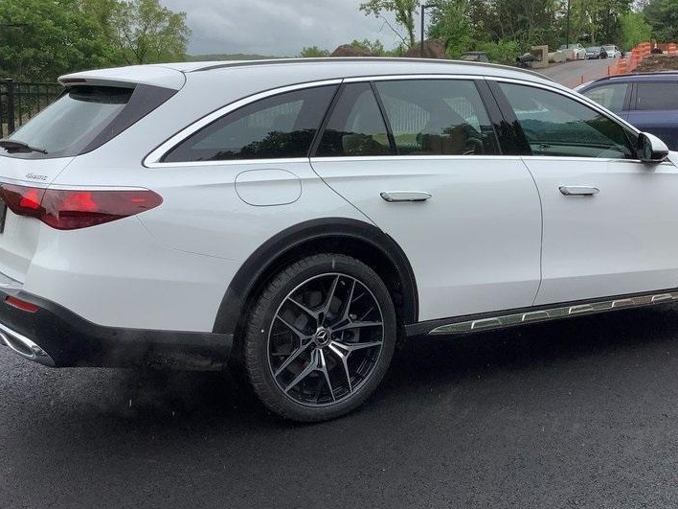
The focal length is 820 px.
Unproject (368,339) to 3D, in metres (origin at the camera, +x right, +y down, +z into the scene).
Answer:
(0.15, 0.42, 4.07)

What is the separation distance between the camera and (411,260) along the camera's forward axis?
13.3 feet

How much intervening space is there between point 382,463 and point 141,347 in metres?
1.15

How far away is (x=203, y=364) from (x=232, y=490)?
0.58m

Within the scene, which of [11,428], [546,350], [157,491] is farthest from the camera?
[546,350]

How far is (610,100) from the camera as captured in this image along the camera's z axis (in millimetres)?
12650

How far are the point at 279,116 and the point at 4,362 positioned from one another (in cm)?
240

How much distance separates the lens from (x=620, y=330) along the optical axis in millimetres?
5510

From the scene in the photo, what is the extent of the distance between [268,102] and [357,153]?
505mm

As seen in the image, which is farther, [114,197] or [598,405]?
[598,405]

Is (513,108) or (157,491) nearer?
(157,491)

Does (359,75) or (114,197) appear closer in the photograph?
(114,197)

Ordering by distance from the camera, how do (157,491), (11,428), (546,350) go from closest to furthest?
(157,491) < (11,428) < (546,350)

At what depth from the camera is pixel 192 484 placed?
3.47 m

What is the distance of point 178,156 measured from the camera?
365 cm

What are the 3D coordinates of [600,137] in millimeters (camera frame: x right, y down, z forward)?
(1572, -700, 4803)

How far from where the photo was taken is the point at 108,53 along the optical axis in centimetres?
7625

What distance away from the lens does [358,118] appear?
4105 millimetres

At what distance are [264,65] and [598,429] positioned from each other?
7.85ft

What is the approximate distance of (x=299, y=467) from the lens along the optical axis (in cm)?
359

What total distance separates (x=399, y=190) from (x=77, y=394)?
205 centimetres

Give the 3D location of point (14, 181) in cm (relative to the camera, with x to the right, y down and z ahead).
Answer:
(-145, -33, 377)

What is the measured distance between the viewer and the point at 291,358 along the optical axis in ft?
12.7
